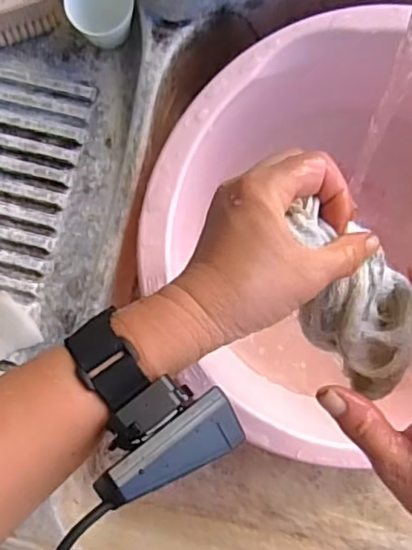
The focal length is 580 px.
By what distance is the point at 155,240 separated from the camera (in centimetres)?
44.5

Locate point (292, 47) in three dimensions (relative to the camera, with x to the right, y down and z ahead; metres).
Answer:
(0.062, -0.166, 0.455)

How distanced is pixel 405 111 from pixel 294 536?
0.398 metres

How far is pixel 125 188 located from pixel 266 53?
14.4cm

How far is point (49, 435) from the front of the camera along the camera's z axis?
246 mm

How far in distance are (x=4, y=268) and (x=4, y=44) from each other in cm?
19.0

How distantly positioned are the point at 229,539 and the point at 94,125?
0.374m

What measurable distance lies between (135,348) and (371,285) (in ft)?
0.469

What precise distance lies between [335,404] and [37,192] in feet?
0.998

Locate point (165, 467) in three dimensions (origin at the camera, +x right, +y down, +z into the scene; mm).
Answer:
(-18, 84, 246)

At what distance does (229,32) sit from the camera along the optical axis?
0.505m

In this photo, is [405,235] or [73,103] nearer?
[73,103]

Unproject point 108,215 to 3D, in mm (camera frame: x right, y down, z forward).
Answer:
(-80, -47, 474)

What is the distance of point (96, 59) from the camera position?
0.504 m

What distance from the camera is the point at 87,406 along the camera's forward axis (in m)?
0.255

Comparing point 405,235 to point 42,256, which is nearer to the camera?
point 42,256

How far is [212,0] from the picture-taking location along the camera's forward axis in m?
0.458

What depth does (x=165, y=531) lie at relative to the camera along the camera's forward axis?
19.04 inches

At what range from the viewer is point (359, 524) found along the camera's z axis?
0.580m

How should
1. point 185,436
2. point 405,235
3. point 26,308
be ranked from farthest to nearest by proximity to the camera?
point 405,235
point 26,308
point 185,436

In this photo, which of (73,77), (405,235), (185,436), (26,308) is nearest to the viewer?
(185,436)

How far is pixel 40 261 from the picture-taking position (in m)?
0.464

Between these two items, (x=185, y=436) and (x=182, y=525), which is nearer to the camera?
(x=185, y=436)
